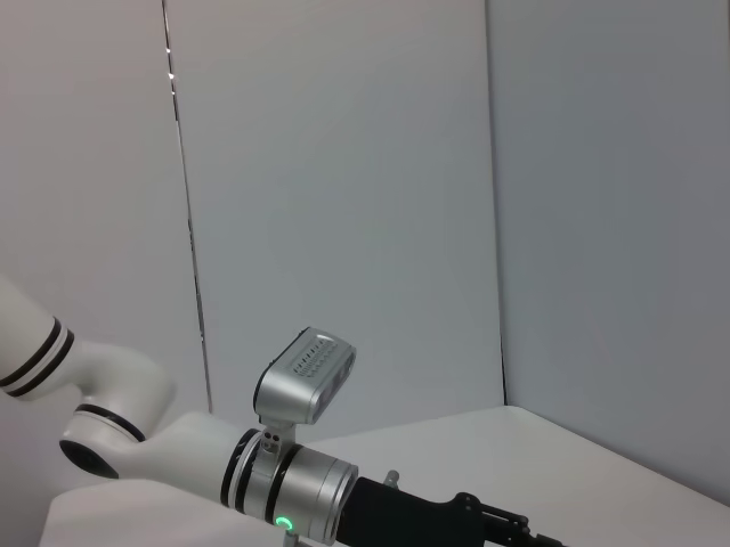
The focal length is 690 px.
> Looking at this photo, what's the depth of the spot at pixel <407, 37>? Measure in centimetres.
Roughly 85.2 centimeters.
> What's the spatial distance between the spot at pixel <172, 67> and the spot at pixel <502, 454>? Measure in centimetres.
It's about 56.6 centimeters.
> Please report the distance between the lens and the spot at pixel <502, 454>. Measure in centimetres.
78.7 centimeters.
> How far is the spot at pixel <172, 67> from where the picture was taken? Measure in centimetres.
I'd estimate 76.2 centimeters.
> Now find how far the spot at pixel <407, 37> is from the spot at pixel <599, 155>. Measure in centimetres.
About 28.4 centimeters, straight-line.
> What depth would a depth sensor at the camera report for the spot at pixel <201, 311>? Measure in centimetres.
The depth is 80.5 centimeters.
> depth from camera for the spot at pixel <599, 155>
Measure in centimetres.
The depth is 73.1 centimeters.
> Depth-wise, how much farther is the spot at pixel <497, 104> than the spot at pixel <660, 150>? Measure in centimetres.
About 23.9 centimeters further away.
